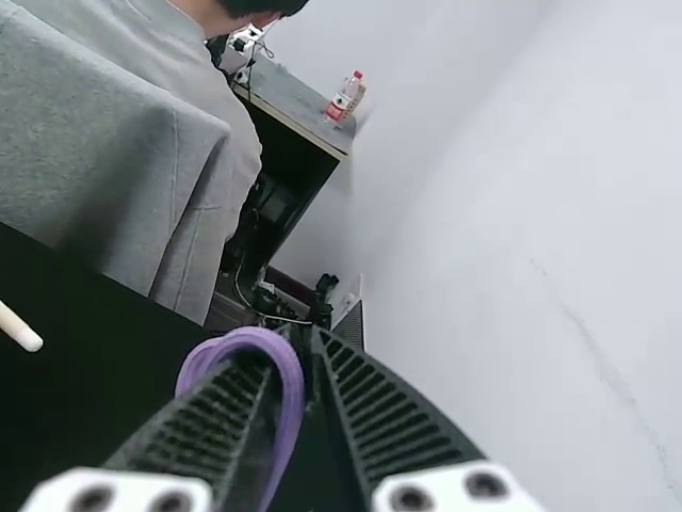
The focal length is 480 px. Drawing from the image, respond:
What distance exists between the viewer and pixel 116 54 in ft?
1.975

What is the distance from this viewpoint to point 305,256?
198.8 centimetres

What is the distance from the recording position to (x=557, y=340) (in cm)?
72.9

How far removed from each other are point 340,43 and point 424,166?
1.911ft

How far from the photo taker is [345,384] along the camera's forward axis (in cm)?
10.8

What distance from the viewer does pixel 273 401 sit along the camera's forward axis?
112mm

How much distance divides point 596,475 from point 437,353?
44.4cm

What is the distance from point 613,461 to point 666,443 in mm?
63

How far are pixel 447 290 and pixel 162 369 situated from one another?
723 mm

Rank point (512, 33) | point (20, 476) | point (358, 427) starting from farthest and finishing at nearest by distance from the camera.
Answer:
1. point (512, 33)
2. point (20, 476)
3. point (358, 427)

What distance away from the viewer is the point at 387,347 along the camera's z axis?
3.927 ft

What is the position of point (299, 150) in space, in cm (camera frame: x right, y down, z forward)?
(-12.6, -37.0, 177.1)

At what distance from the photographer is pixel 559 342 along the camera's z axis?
724 millimetres

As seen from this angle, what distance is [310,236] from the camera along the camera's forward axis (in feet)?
6.347

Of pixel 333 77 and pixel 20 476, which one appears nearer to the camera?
pixel 20 476

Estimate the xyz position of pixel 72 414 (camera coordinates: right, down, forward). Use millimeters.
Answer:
(-236, 147, 436)

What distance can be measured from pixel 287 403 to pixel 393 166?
1.687 metres

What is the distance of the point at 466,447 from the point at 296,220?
1.799m

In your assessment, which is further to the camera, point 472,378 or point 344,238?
point 344,238

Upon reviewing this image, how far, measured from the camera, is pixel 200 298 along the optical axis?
0.765 meters

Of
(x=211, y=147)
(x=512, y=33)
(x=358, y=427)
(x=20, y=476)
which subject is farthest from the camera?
(x=512, y=33)

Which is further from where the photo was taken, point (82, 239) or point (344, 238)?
point (344, 238)

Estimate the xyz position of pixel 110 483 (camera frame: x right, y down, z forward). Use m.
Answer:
(-0.036, 0.037, 0.077)
